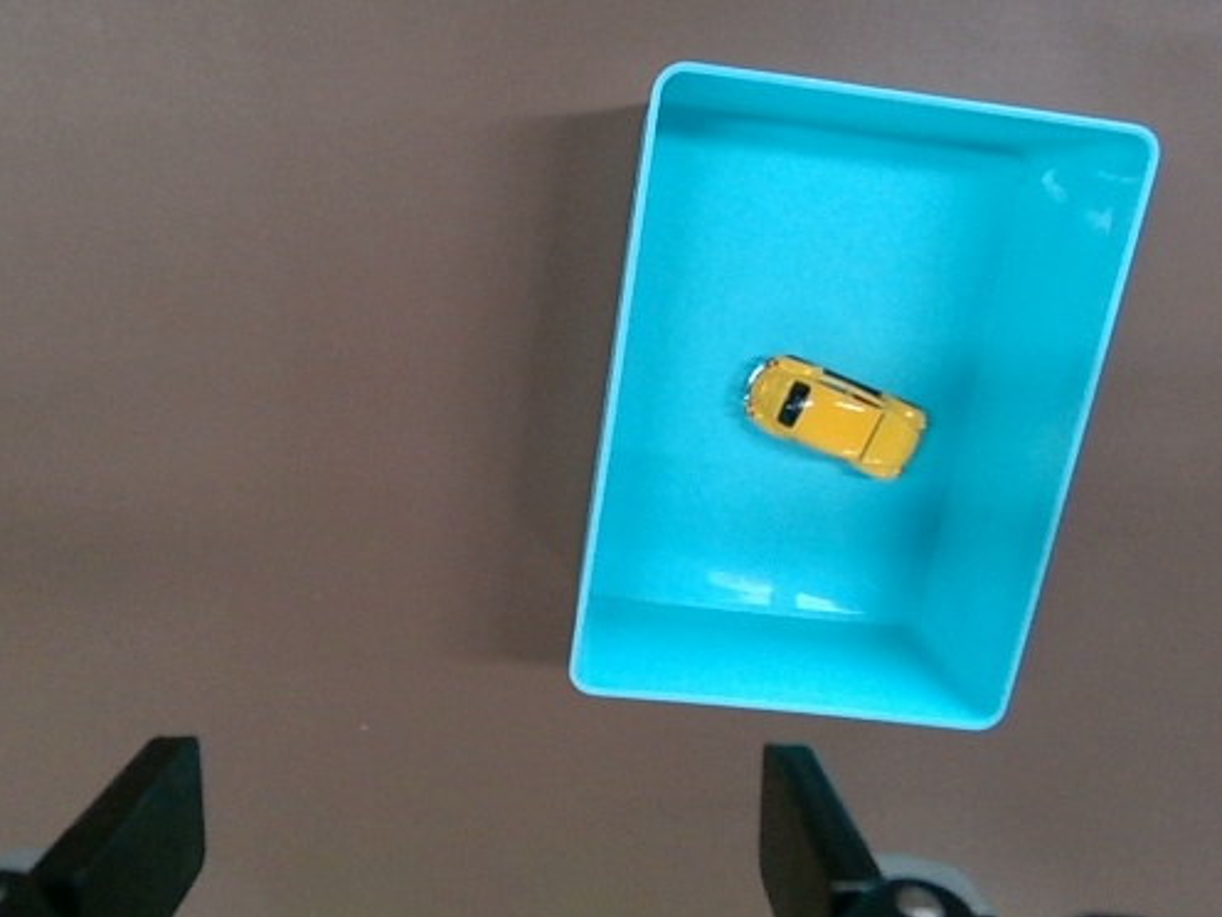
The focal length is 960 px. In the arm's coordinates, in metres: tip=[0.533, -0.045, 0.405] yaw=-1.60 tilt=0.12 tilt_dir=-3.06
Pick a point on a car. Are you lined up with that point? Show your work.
Car: at (836, 415)
Going straight down, the gripper lands at: (518, 358)
Offset right in the image ≈ 0.179 m
Offset up in the image ≈ -0.029 m
Image right, in the arm's axes = (cos(yaw), sin(yaw)) = (cos(-1.60), sin(-1.60)) = (-0.029, -1.000)
Image up, in the arm's axes = (-sin(yaw), cos(yaw)) = (1.000, -0.029)
Move = offset right · image right + offset up · image up = 0.179 · (-0.029, -1.000) + (-0.029) · (1.000, -0.029) = (-0.034, -0.178) m
Target = tip + move = (0.533, -0.045) + (-0.034, -0.178) = (0.499, -0.223) m
Length of the move = √((-0.034)² + (-0.178)²) = 0.181 m
Lined up (within 0.02 m)? 0.181 ≥ 0.02, so no
